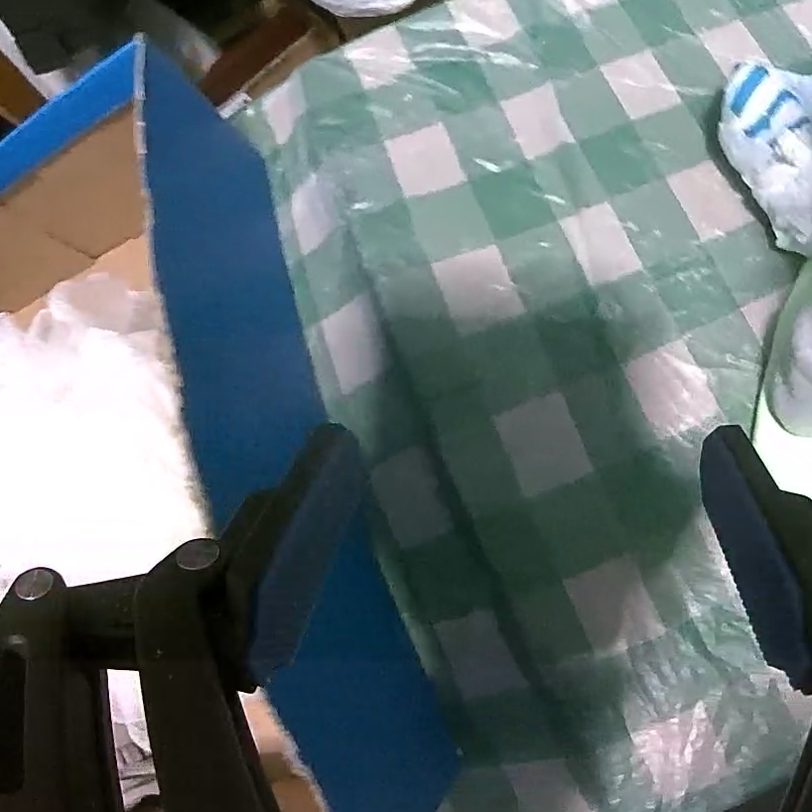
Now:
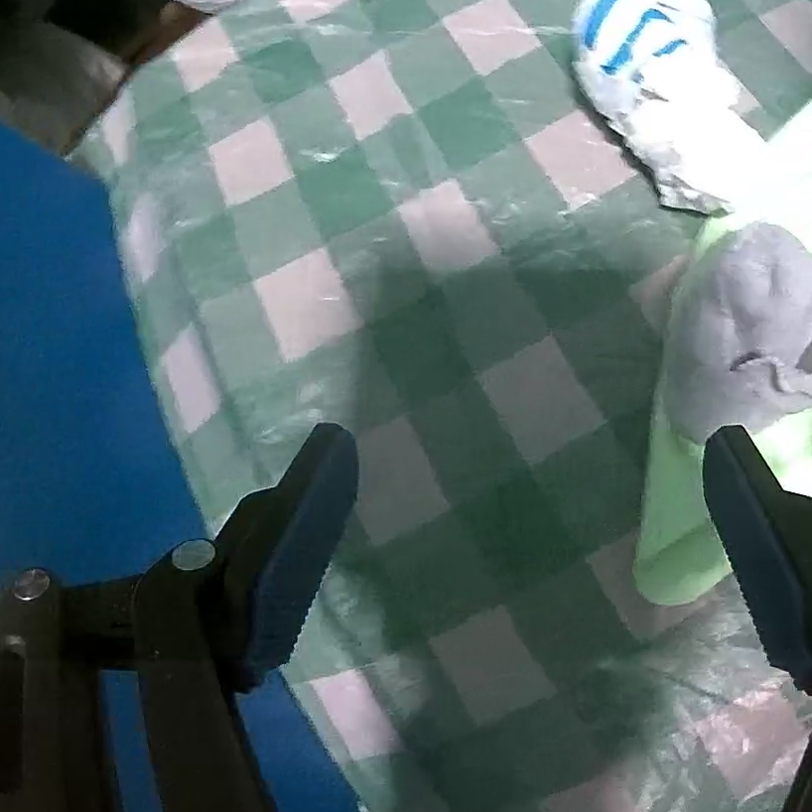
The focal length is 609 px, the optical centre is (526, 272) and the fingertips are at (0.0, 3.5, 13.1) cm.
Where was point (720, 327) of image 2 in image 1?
out of view
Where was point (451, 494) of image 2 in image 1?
[594, 459]
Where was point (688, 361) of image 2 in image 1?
[793, 364]
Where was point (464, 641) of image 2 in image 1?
[592, 585]
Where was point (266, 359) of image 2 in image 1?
[439, 333]
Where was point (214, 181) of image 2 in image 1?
[391, 172]
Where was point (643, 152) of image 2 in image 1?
[766, 202]
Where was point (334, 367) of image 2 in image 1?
[500, 345]
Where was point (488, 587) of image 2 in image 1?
[620, 537]
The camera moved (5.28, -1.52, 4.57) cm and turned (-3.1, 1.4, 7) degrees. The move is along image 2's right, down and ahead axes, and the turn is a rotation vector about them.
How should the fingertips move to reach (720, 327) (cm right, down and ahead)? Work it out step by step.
Match in image 1: out of view, so can't triangulate
Estimated depth ~ 16.2 cm
Right of the camera ~ 5.4 cm
Down from the camera ~ 1.5 cm
From the fingertips = (right, down, depth) - fingertips = (5.4, 1.5, 16.2) - (0.0, 3.5, 13.1) = (5.4, -2.0, 3.1) cm
If I closed now, would that point be between the fingertips? no
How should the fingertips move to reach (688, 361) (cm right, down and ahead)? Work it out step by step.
Match in image 1: (793, 364)
Lens distortion: too large to triangulate
Estimated depth ~ 17.0 cm
Right of the camera ~ 4.7 cm
Down from the camera ~ 2.6 cm
From the fingertips = (right, down, depth) - fingertips = (4.7, 2.6, 17.0) - (0.0, 3.5, 13.1) = (4.7, -0.9, 3.9) cm
If I closed now, would that point be between the fingertips? no
